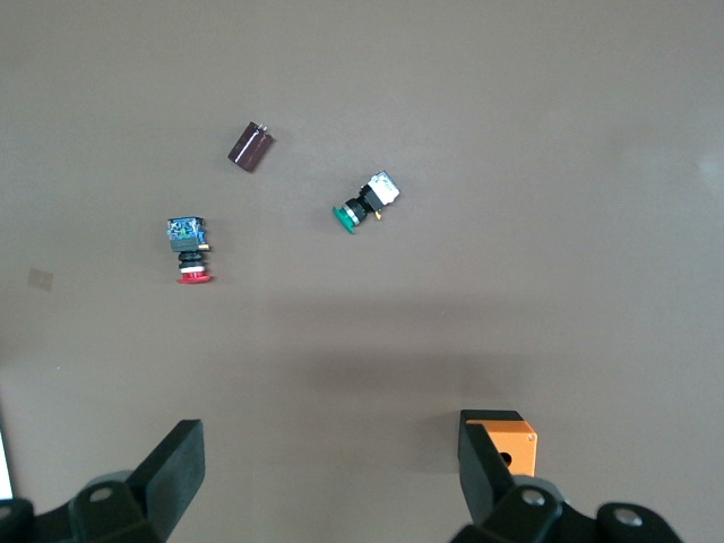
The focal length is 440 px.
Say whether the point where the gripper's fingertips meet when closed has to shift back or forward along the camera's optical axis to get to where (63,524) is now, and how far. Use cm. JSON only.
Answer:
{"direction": "back", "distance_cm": 6.0}

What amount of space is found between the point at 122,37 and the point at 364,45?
28.8cm

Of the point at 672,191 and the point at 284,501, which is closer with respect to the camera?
the point at 672,191

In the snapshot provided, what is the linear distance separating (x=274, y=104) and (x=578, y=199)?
0.391 metres

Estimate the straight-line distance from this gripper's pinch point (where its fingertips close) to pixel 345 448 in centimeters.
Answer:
45.0

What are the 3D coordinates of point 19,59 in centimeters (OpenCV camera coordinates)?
(-41.2, -25.5, 51.9)

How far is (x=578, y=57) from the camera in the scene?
52.0 centimetres

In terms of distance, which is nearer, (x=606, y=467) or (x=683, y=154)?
(x=683, y=154)

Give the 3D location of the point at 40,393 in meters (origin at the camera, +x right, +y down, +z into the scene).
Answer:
(-0.426, 0.157, 0.569)

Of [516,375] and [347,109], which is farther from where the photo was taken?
[516,375]

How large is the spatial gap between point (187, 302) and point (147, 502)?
47.4 cm

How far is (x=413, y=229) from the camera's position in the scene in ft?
1.785

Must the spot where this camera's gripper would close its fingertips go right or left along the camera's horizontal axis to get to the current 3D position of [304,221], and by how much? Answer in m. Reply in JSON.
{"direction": "left", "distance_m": 0.063}

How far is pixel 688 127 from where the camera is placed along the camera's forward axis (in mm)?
530

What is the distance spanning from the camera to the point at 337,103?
1.724 feet

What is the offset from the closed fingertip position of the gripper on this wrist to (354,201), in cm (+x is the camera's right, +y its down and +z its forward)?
(-0.1, -14.4, 35.7)

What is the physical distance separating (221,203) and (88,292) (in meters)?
0.207

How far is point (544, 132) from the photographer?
0.530 m

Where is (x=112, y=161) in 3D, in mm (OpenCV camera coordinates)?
(-310, -138, 533)

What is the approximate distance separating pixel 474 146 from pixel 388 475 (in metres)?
0.441

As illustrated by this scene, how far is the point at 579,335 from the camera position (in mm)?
561

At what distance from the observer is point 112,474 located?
58.2 centimetres

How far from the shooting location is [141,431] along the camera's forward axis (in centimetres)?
57.5

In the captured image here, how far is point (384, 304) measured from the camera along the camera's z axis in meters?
0.555

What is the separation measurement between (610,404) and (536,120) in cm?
37.9
